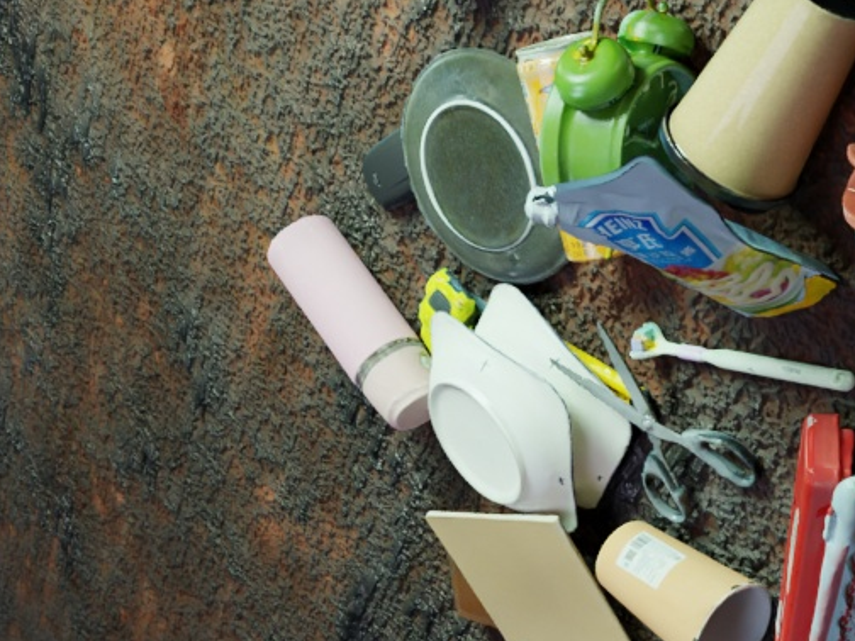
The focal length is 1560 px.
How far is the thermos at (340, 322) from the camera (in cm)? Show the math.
Edges: (290, 224), (428, 421)
Physical span across the view ≈ 20.4 cm
Apparent span = √((428 - 290)² + (421 - 224)²) = 241 px
Depth = focal length · physical span / apparent span = 1560 · 20.4 / 241 = 132.0 cm
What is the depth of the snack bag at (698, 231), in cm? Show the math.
Edges: (545, 186), (815, 305)
Physical span across the view ≈ 17.5 cm
Apparent span = √((815 - 545)² + (305 - 186)²) = 295 px
Depth = focal length · physical span / apparent span = 1560 · 17.5 / 295 = 92.5 cm
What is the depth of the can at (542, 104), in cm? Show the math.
Edges: (550, 38), (581, 263)
Physical span across the view ≈ 15.2 cm
Apparent span = √((581 - 550)² + (263 - 38)²) = 227 px
Depth = focal length · physical span / apparent span = 1560 · 15.2 / 227 = 104.5 cm
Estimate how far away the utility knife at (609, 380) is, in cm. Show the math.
Edges: (489, 295), (627, 402)
Physical span across the view ≈ 13.4 cm
Apparent span = √((627 - 489)² + (402 - 295)²) = 175 px
Depth = focal length · physical span / apparent span = 1560 · 13.4 / 175 = 119.5 cm
